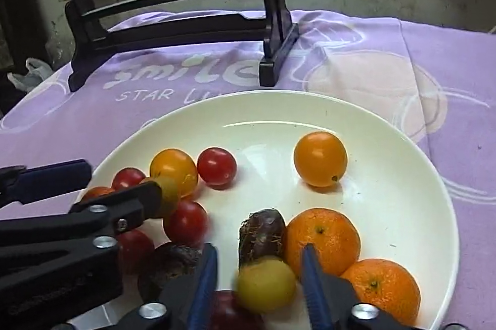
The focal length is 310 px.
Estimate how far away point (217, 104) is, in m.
0.271
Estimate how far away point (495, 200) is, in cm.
18.5
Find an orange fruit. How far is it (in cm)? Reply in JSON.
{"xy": [380, 282], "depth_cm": 12.7}
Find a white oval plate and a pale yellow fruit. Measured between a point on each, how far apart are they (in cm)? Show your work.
White oval plate: pixel (391, 191), depth ≈ 20.4 cm
Pale yellow fruit: pixel (265, 284), depth ≈ 13.2 cm
Gap in the image plane ≈ 9.7 cm
Depth gap = 20.4 - 13.2 = 7.2 cm
Total distance = sqrt(gap in the image plane^2 + depth gap^2) = sqrt(9.7^2 + 7.2^2) = 12.1 cm
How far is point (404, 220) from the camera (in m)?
0.186
